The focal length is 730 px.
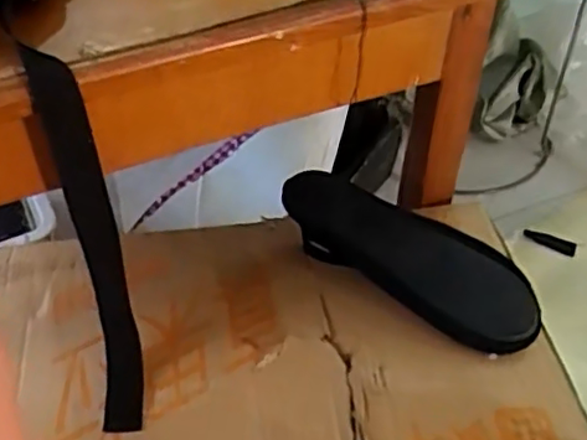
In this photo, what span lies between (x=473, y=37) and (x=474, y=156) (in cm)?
65.1

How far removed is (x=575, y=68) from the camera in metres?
1.178

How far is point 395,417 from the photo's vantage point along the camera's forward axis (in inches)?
23.94

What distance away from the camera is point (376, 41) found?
563 millimetres

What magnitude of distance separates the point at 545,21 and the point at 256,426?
1.040 m

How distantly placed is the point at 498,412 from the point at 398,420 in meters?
0.083

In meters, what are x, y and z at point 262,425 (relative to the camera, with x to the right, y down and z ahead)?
(-0.026, 0.166, 0.603)

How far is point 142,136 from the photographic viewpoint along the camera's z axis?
557 mm

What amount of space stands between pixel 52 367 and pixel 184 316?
0.121 m

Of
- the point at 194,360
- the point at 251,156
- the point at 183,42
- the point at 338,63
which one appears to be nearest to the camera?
the point at 183,42

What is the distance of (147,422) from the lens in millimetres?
594

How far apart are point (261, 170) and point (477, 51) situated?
451mm

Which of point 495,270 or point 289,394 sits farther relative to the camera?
point 495,270

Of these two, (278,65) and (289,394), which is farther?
(289,394)

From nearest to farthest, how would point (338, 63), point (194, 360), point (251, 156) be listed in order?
point (338, 63), point (194, 360), point (251, 156)

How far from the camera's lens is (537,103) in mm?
1253

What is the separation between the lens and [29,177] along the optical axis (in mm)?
543

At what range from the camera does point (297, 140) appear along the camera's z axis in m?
1.027

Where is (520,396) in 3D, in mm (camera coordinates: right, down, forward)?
(186, 144, 625)

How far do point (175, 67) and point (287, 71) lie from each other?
9.7 centimetres

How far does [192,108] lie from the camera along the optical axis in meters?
0.539

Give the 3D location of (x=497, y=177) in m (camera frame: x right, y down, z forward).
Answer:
(0.331, -0.070, 1.212)

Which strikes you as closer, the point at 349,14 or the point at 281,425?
the point at 349,14
